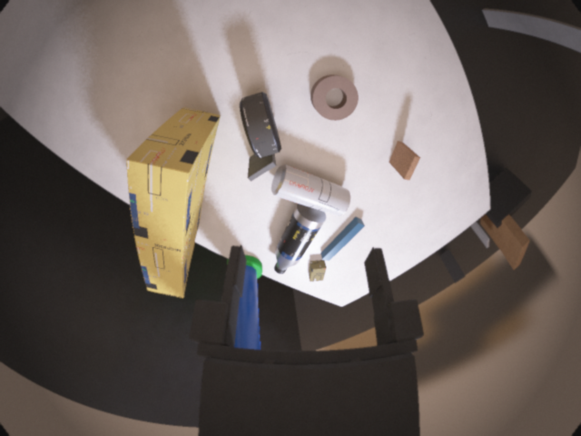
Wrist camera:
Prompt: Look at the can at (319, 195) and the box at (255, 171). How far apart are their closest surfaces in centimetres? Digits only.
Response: 2.7

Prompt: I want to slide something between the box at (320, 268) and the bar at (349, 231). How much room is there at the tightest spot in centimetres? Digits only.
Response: 1.9

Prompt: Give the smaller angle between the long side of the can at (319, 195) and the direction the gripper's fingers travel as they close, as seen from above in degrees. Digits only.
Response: 25

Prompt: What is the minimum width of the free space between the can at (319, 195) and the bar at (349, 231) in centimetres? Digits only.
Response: 7.1

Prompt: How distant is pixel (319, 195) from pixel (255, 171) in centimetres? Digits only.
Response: 11.2

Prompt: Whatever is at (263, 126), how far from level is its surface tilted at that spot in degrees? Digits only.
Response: 13

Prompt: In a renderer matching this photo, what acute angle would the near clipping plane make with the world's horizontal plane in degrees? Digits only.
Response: 43

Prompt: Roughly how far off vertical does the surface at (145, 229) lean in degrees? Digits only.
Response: 90

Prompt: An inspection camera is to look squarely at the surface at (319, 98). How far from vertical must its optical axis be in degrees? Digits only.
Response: 0

